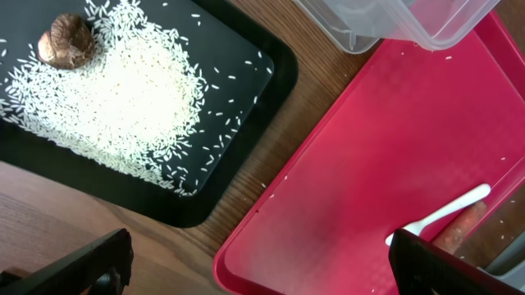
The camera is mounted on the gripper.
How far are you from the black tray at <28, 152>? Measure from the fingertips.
23.2 cm

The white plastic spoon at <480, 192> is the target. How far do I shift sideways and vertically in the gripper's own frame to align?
29.4 cm to the right, 13.8 cm down

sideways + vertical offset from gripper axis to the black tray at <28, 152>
19.5 cm to the left, 2.7 cm down

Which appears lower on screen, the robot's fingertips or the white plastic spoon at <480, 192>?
the robot's fingertips

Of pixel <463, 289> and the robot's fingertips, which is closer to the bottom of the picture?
pixel <463, 289>

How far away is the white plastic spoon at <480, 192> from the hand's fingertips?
39.5 cm

